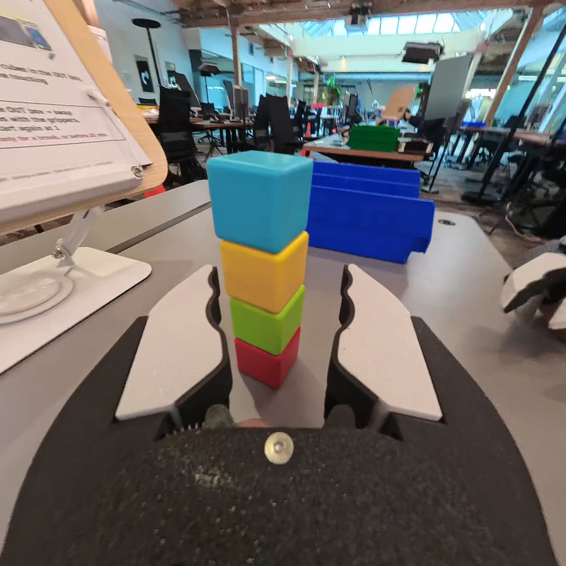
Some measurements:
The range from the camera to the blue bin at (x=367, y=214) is 13.2 inches.
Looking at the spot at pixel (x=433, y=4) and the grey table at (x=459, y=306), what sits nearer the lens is the grey table at (x=459, y=306).
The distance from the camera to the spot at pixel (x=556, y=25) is 173.5 inches.
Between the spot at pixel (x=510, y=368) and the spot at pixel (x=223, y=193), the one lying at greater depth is the spot at pixel (x=510, y=368).
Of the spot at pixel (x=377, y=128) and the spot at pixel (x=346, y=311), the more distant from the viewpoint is the spot at pixel (x=377, y=128).
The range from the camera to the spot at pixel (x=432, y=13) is 189.9 inches.
